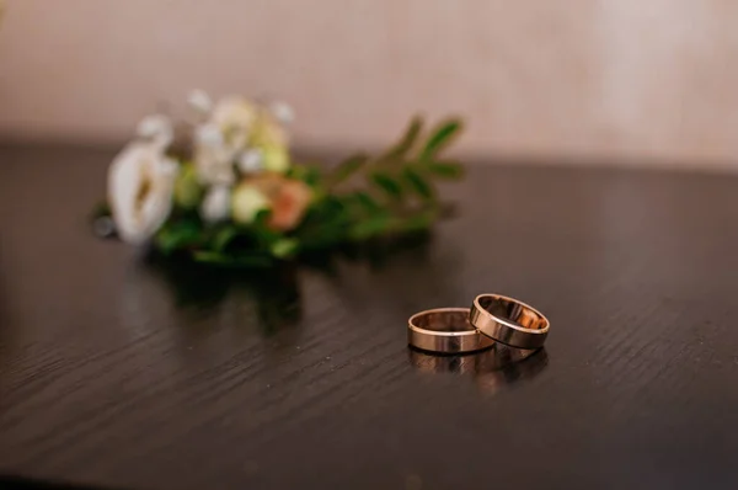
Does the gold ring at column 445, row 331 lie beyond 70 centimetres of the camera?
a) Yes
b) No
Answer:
b
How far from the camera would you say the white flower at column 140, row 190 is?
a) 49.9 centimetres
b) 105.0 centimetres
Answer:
a
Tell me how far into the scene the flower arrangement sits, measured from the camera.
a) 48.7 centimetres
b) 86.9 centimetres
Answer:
a
